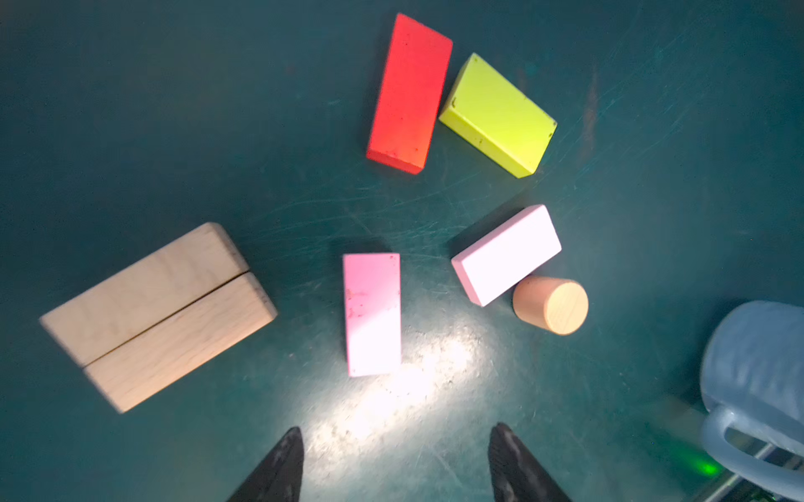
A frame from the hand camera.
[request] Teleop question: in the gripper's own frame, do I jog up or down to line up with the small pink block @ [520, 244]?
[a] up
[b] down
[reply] [a] up
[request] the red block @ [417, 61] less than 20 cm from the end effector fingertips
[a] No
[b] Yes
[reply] [b] Yes
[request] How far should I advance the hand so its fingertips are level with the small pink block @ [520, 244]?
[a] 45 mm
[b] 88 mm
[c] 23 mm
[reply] [b] 88 mm
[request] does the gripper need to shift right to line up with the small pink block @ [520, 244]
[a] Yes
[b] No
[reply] [a] Yes
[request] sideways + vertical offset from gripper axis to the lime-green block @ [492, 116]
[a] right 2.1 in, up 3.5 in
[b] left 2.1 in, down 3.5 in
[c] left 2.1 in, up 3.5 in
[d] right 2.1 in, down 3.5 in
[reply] [a] right 2.1 in, up 3.5 in
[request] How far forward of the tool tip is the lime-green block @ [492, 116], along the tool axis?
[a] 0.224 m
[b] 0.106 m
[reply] [b] 0.106 m
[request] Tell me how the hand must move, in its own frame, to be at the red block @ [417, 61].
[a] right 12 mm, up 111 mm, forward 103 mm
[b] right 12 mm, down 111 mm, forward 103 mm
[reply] [a] right 12 mm, up 111 mm, forward 103 mm
